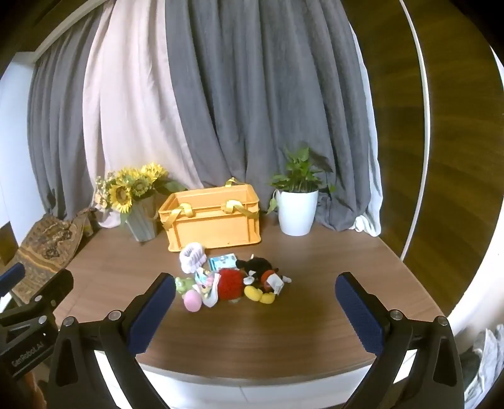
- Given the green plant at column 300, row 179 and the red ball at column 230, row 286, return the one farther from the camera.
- the green plant
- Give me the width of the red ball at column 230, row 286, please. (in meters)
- ~0.053 m
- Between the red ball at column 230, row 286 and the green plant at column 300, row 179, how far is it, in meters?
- ~0.356 m
